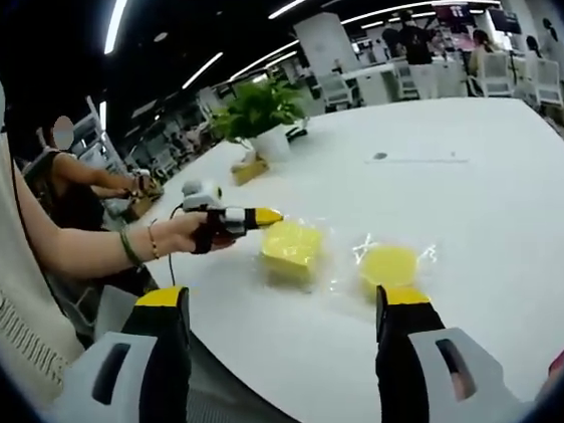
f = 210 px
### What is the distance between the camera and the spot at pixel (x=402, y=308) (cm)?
~7.3 cm.

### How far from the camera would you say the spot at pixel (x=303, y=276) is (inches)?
~13.2 in.

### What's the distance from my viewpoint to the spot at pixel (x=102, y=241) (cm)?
~24.8 cm.

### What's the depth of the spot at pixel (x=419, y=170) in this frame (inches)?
~16.1 in.

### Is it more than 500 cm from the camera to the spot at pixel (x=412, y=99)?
No.

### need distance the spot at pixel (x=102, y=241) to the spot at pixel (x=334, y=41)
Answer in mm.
~5877 mm.

